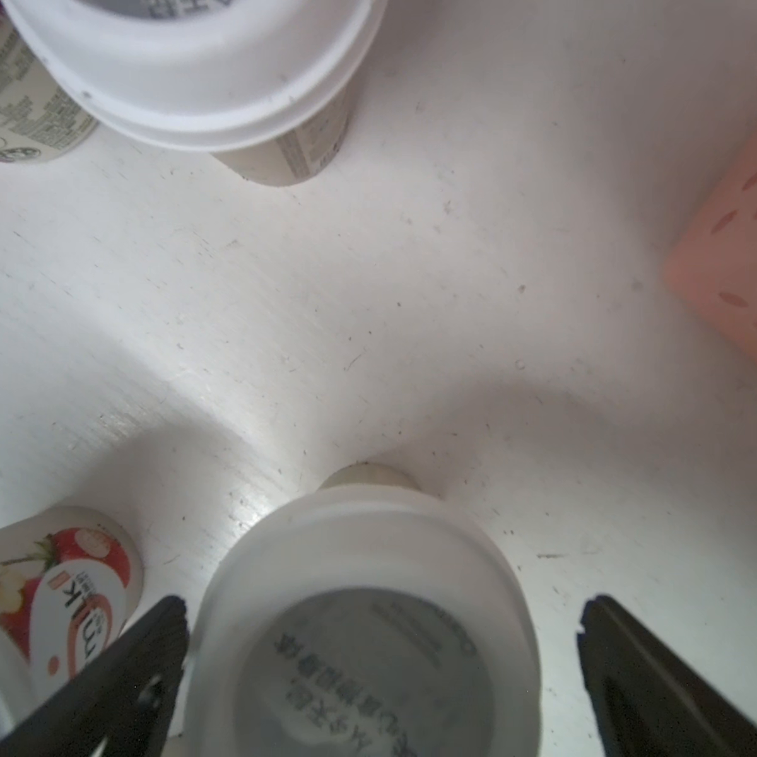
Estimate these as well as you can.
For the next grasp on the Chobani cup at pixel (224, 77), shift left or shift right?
From what I can see, left.
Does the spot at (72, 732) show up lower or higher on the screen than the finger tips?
In the frame, the spot at (72, 732) appears lower than the finger tips.
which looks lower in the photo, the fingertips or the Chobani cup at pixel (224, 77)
The fingertips are lower in the photo.
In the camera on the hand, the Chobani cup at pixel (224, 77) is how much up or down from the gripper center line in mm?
Looks like 98 mm up.
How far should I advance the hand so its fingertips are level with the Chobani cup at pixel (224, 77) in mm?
Roughly 20 mm.
